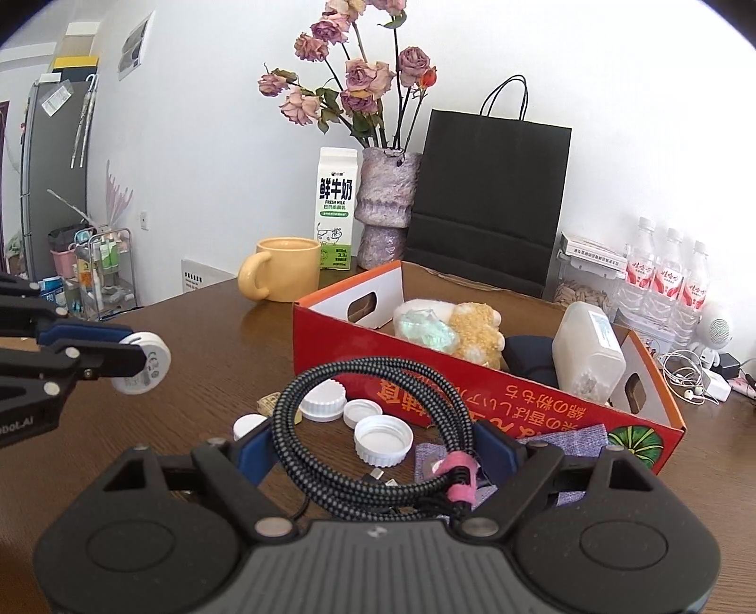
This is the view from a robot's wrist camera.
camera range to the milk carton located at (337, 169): 57.8 cm
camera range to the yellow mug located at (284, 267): 45.6 cm
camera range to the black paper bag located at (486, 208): 53.1 cm
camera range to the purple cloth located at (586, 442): 19.6 cm
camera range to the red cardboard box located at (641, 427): 18.7 cm
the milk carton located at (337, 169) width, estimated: 7.0 cm
